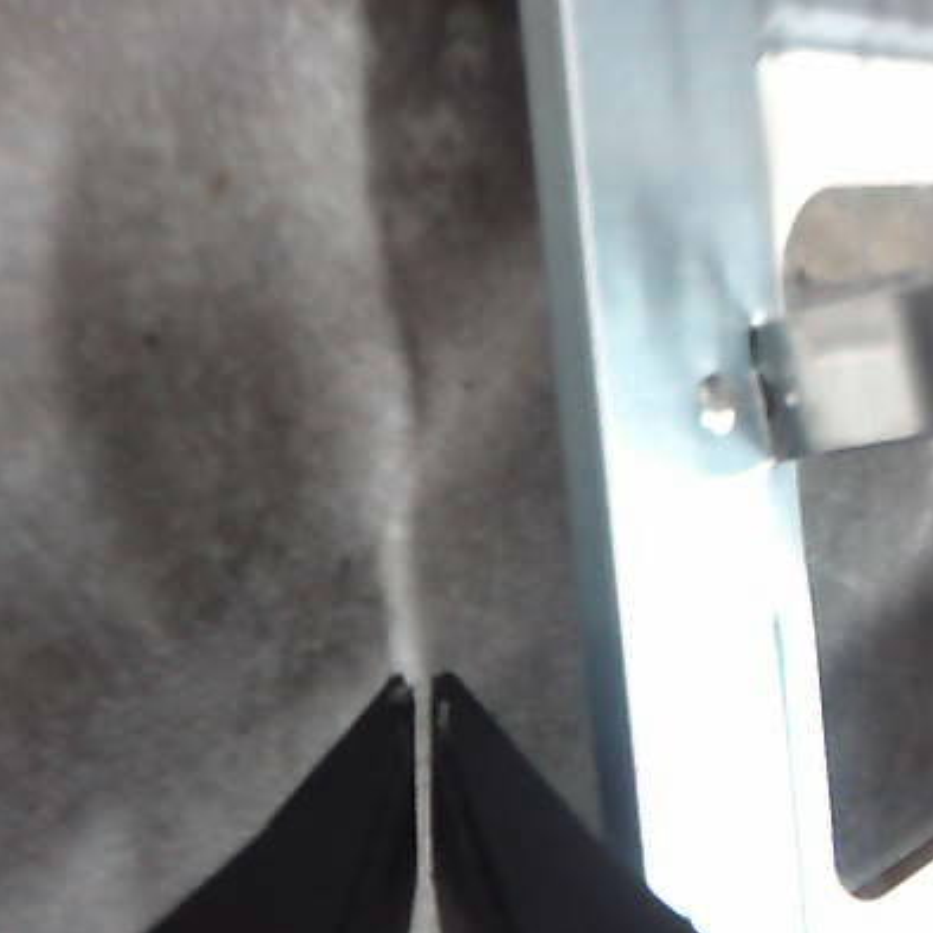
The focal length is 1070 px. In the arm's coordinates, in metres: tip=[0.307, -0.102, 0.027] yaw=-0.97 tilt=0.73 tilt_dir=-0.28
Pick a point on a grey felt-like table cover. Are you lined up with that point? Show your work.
Grey felt-like table cover: at (8, 403)
Spot straight below the gripper: (424, 668)
Offset right in the picture ≈ -0.050 m
Offset up in the picture ≈ 0.030 m
Picture right, in the arm's axes = (cos(yaw), sin(yaw)) = (cos(-0.97), sin(-0.97)) = (0.565, -0.825)
Picture up, in the arm's axes = (-sin(yaw), cos(yaw)) = (0.825, 0.565)
Move = offset right × picture right + offset up × picture up = -0.050 × (0.565, -0.825) + 0.030 × (0.825, 0.565) = (-0.003, 0.058) m
Goal = tip + move = (0.307, -0.102) + (-0.003, 0.058) = (0.304, -0.044) m
Distance to move = √((-0.003)² + 0.058²) = 0.058 m
Lined up (within 0.02 m)? 0.058 ≥ 0.02, so no
